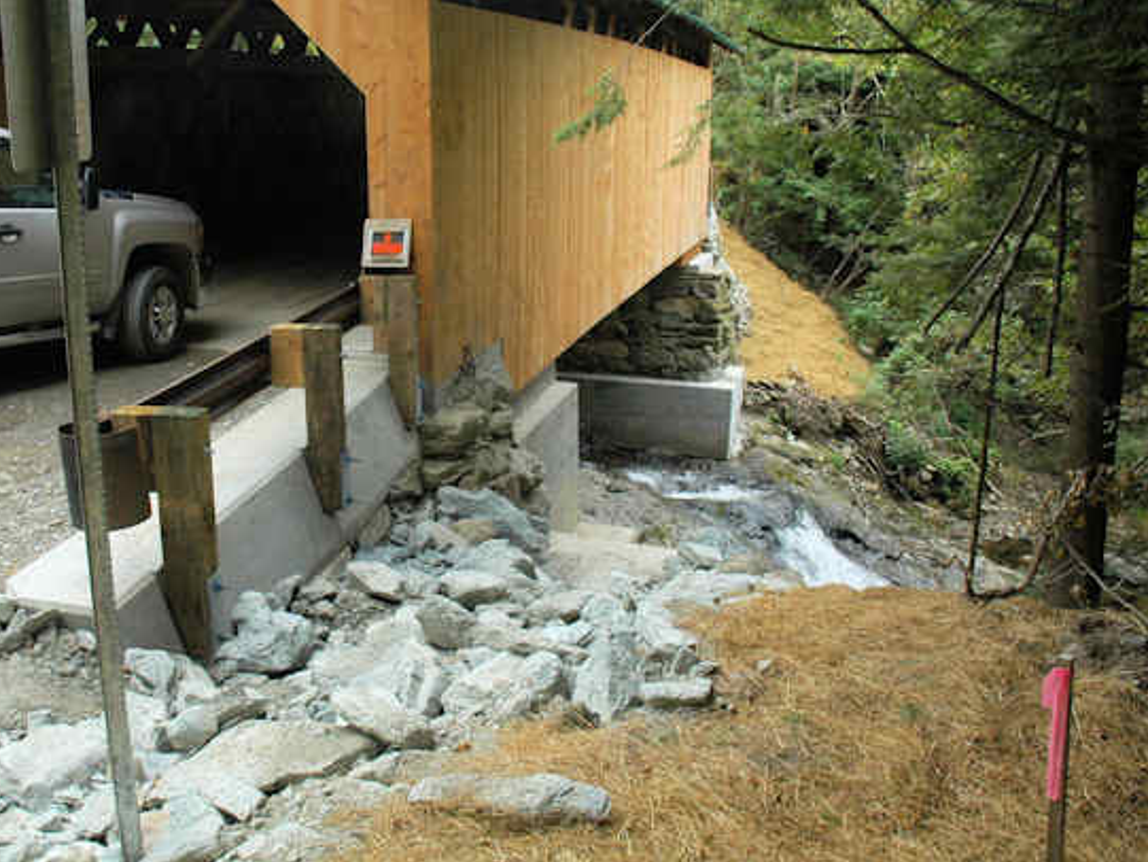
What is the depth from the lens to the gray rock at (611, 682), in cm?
393.9
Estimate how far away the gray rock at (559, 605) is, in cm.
518.4
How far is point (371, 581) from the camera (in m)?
5.371
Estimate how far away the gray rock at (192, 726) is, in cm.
364.8
